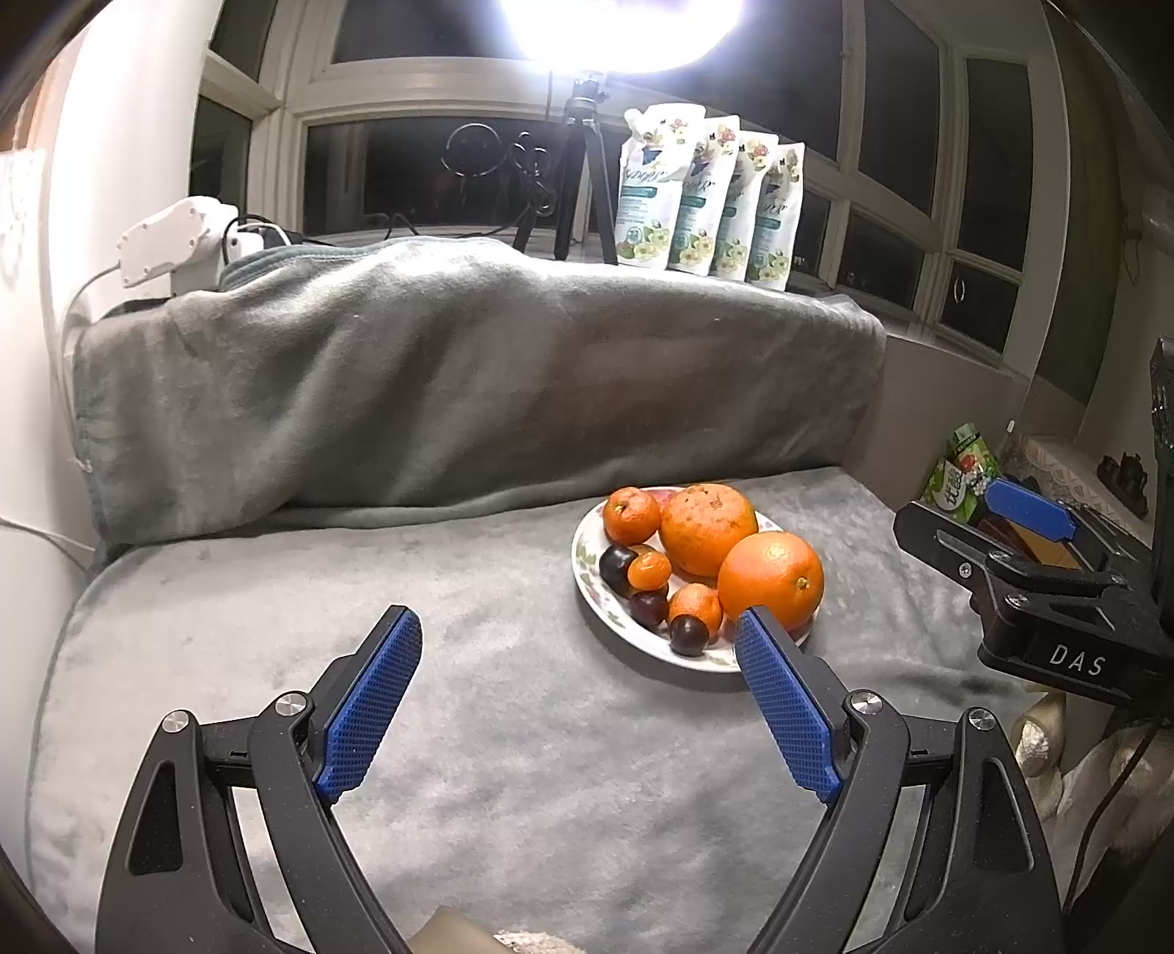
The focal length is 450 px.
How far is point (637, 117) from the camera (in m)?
0.43
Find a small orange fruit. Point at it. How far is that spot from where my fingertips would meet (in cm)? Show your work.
Where the fingertips would meet: at (577, 605), depth ≈ 13.1 cm
Small orange fruit: at (629, 511), depth ≈ 31.0 cm
Ahead = object depth - fingertip depth = 31.0 - 13.1 = 17.9 cm
Right of the fingertips ≈ 3.6 cm
Down from the fingertips ≈ -1.8 cm
Distance = √(ahead² + right² + down²) = √(17.9² + 3.6² + (-1.8)²) = 18.3 cm
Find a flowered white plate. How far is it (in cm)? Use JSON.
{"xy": [588, 544], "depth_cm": 31.4}
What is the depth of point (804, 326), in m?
0.39
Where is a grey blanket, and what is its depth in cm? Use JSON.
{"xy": [401, 379], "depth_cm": 30.0}
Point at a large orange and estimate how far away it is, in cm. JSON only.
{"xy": [776, 571], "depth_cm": 23.3}
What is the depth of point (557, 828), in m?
0.17
